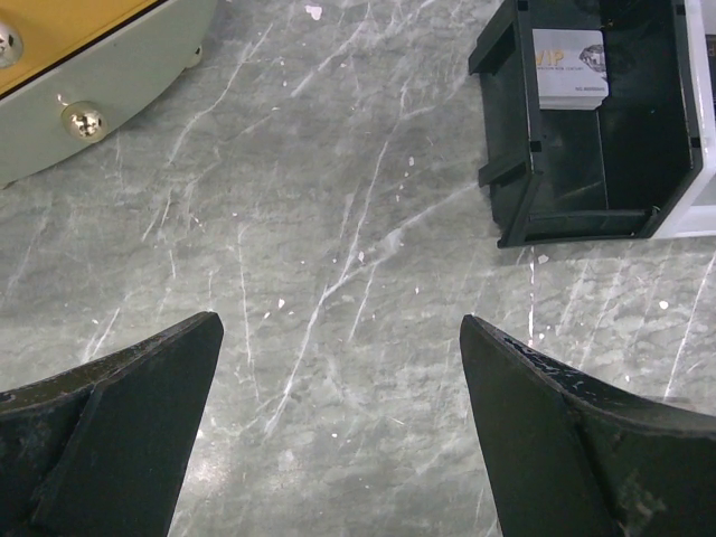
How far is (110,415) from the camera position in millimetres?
88

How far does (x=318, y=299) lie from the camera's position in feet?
1.046

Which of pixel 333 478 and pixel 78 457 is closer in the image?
pixel 78 457

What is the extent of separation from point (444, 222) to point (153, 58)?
220 millimetres

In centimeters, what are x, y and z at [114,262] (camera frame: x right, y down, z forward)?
(-16.8, -0.6, 30.1)

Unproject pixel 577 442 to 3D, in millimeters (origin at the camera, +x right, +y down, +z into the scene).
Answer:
(39, 30, 76)

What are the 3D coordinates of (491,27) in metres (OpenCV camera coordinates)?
(0.094, -0.170, 0.303)

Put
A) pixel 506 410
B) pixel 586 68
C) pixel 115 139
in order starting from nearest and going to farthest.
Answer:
pixel 506 410 → pixel 115 139 → pixel 586 68

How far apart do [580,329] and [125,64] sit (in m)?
0.360

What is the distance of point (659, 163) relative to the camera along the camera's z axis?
30.3 centimetres

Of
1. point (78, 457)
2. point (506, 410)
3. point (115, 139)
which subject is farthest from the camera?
point (115, 139)

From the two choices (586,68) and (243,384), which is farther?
(586,68)

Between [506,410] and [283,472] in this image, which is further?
[283,472]

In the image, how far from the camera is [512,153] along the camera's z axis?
0.936ft

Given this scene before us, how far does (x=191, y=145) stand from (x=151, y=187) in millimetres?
41

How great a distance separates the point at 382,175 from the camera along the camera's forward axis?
0.331 m

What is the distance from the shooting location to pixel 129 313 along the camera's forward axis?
30.1 centimetres

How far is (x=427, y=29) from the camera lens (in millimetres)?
343

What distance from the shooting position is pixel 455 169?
339mm

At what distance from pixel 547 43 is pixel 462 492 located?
13.74 inches

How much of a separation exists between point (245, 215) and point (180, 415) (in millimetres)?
211

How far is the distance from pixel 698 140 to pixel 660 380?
0.189m

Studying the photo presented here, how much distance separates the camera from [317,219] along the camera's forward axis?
32.2cm
